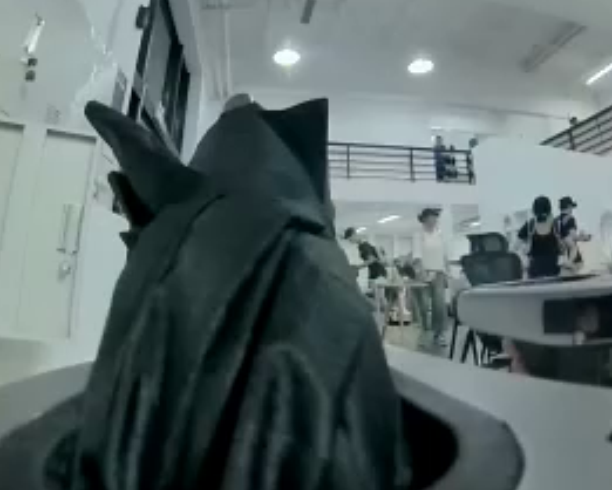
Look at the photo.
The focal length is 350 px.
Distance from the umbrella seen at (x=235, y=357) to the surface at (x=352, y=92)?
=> 6.35 meters.
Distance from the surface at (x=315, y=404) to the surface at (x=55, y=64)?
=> 1.02 meters.
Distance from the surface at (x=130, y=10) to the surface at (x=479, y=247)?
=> 3.17 meters.
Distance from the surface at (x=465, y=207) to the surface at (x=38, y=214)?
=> 5.56 meters.
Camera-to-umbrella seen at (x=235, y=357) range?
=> 0.07 meters.
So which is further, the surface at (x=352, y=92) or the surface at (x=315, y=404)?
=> The surface at (x=352, y=92).
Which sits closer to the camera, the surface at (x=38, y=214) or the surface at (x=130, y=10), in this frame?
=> The surface at (x=38, y=214).
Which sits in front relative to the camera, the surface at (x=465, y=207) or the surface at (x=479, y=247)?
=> The surface at (x=479, y=247).
